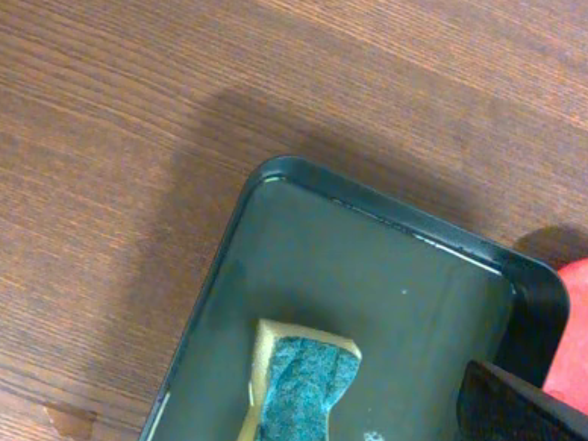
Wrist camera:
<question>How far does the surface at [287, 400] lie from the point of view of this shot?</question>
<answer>263 mm.</answer>
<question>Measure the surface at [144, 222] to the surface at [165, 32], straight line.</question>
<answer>115 mm.</answer>
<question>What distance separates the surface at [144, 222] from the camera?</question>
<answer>281 mm.</answer>
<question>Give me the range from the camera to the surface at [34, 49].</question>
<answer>270 mm.</answer>
